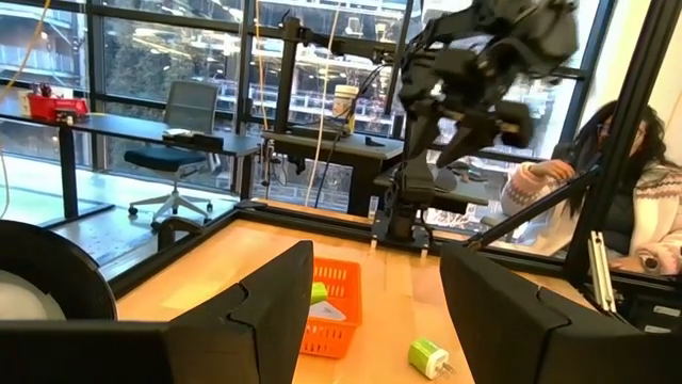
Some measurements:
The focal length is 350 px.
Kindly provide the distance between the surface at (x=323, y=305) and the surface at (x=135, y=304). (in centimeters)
About 23.8 centimeters.
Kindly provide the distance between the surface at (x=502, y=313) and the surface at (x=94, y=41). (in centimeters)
About 435.3 centimeters.
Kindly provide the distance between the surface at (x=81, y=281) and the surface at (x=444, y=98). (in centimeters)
About 44.4 centimeters.
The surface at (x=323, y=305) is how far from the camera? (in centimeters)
Depth: 45.1 centimeters.
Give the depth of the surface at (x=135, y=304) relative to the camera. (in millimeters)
I'd estimate 435 millimeters.
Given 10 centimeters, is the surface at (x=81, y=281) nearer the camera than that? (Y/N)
N
